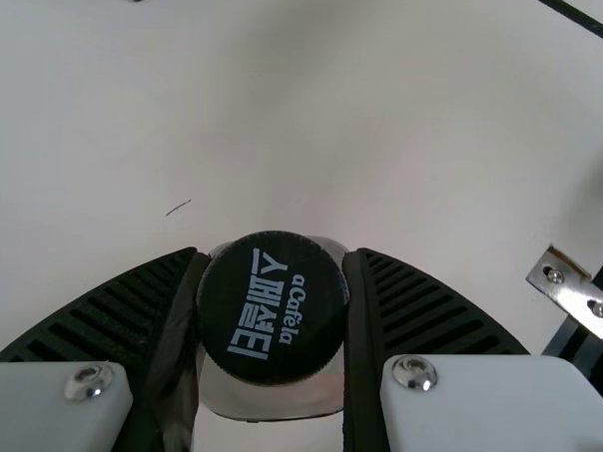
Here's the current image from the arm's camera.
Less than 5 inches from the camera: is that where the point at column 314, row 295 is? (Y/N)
Y
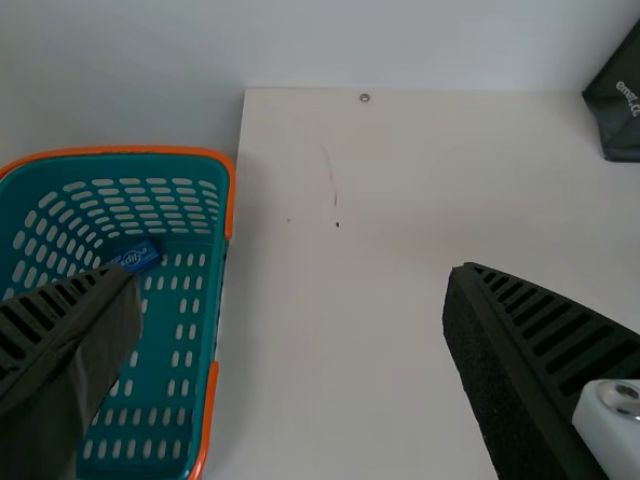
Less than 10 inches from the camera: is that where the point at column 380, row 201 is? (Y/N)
N
